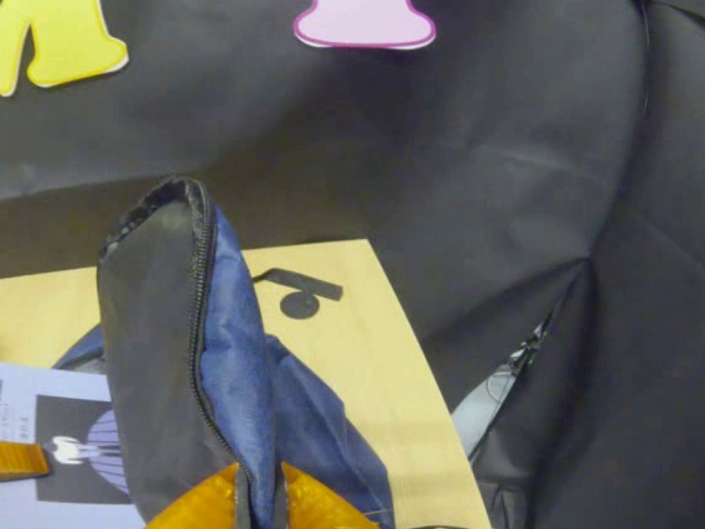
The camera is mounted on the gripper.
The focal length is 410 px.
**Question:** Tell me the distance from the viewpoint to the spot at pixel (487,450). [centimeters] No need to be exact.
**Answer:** Approximately 107cm.

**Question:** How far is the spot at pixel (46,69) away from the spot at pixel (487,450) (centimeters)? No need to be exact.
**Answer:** Looks like 142cm.

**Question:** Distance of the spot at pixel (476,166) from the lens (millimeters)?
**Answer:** Its depth is about 598mm.

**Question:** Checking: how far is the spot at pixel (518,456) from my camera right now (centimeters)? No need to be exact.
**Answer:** The spot at pixel (518,456) sits about 97cm away.

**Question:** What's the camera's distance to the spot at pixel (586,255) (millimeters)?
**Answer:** About 691mm from the camera.

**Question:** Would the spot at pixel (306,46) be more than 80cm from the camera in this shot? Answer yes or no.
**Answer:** no

